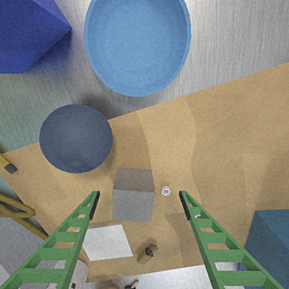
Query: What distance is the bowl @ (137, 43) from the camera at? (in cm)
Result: 13.1
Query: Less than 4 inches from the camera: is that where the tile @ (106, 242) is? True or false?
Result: false
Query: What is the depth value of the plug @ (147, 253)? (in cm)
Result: 23.3
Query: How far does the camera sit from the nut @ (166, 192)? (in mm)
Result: 197
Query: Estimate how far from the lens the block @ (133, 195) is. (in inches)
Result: 5.9
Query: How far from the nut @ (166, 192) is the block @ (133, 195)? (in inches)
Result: 2.4
